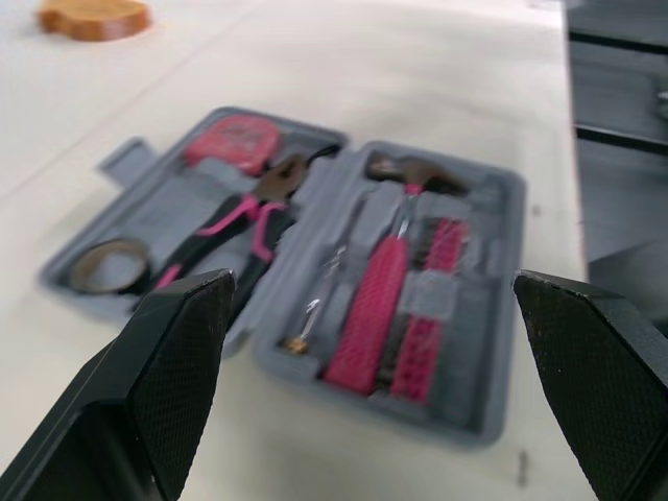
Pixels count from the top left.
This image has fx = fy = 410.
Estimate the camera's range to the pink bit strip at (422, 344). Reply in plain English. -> It's roughly 7.9 in from the lens.
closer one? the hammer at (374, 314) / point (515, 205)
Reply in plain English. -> the hammer at (374, 314)
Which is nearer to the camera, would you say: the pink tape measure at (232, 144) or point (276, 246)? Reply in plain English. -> I'd say point (276, 246).
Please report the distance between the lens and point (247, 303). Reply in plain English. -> The depth is 8.7 in.
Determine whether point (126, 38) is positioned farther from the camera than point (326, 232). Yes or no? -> Yes.
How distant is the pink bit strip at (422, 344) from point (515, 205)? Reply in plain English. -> It's about 5.2 in.
